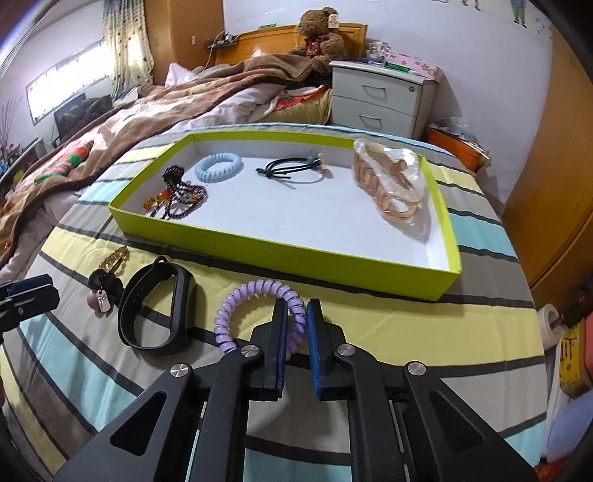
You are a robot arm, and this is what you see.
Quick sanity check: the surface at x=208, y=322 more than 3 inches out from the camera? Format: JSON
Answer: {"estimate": true}
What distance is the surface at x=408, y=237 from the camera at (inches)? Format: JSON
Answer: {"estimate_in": 6.5}
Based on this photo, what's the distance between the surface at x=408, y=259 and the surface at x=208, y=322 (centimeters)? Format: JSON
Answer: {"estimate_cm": 14.2}
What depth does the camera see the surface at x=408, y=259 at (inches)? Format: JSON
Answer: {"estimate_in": 6.0}
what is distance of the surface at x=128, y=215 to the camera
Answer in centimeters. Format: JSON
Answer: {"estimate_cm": 14.5}
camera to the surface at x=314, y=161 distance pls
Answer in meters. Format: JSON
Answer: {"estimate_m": 0.215}
